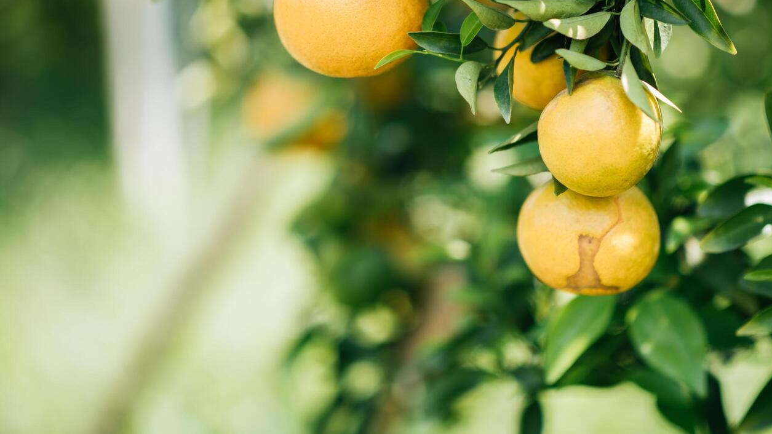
Taking depth into account, what's the distance between the surface at (659,184) and the ripe orange at (349,13)?
A. 41.2 cm B. 25.4 cm
Answer:
B.
Give me the range from the camera to the surface at (606,169).
A. 175.5 cm B. 86.8 cm C. 42.9 cm D. 355.1 cm
Answer:
C.
Please compare the surface at (659,184) and the surface at (587,105) and say which is nearer to the camera.
A. the surface at (587,105) B. the surface at (659,184)
Answer:
A.
Does the gap between the lens and the ripe orange at (349,13) exceed 20 cm?
A. No B. Yes
Answer:
B.
Depth to the surface at (318,56), please.
A. 47.0 cm B. 102.4 cm
Answer:
A.
How far apart, point to point, are the surface at (587,105) and the surface at (318,56)?
A. 6.2 cm B. 2.9 cm C. 13.3 cm D. 1.4 cm
Answer:
C.
